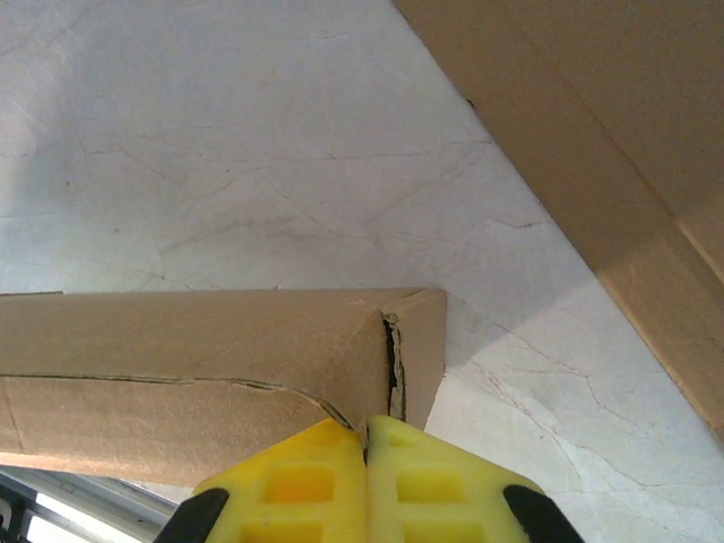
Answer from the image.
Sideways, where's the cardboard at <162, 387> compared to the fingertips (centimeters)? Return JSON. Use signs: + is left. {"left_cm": 4.9}
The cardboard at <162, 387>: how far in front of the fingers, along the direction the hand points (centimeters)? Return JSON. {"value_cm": 1.7}
